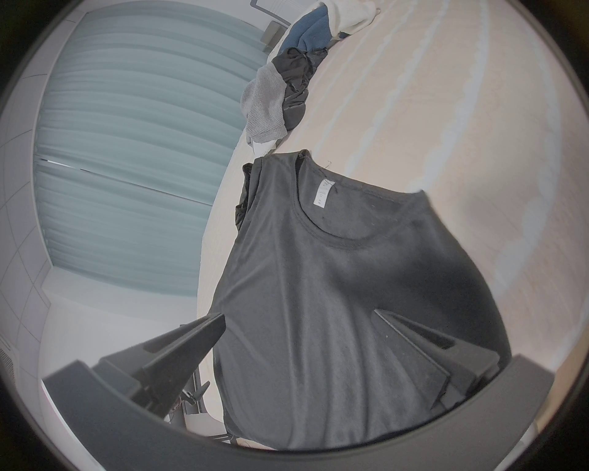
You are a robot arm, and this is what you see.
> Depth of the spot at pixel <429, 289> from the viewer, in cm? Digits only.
7.5
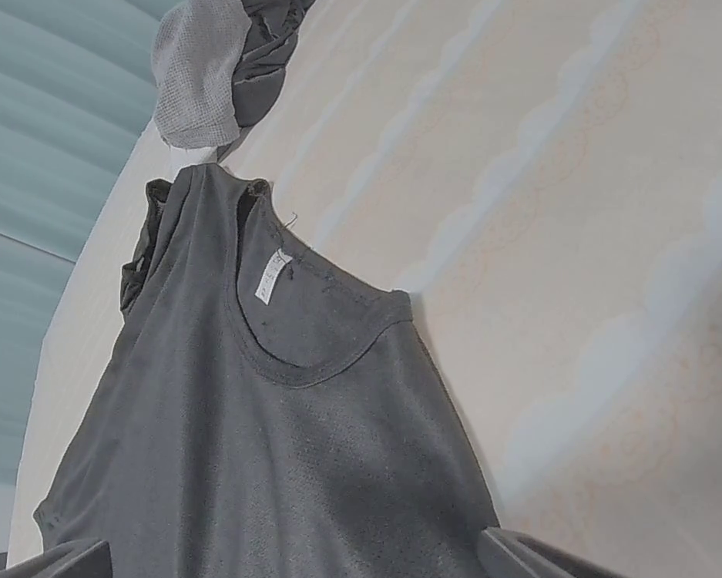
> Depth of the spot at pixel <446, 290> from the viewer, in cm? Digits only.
15.1
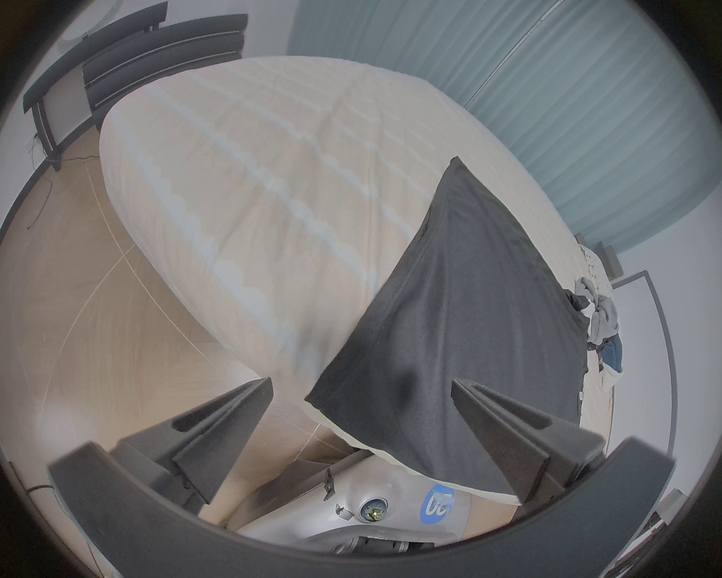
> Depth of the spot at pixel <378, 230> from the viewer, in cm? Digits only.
17.2
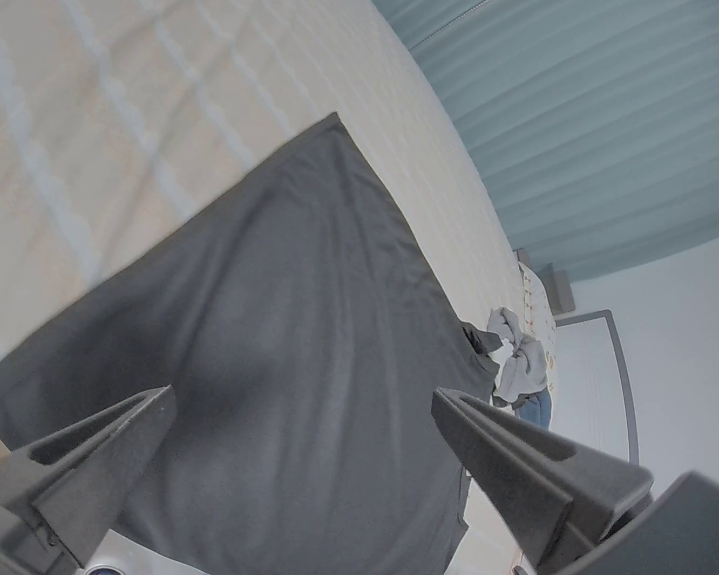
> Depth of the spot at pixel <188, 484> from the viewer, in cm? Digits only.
12.7
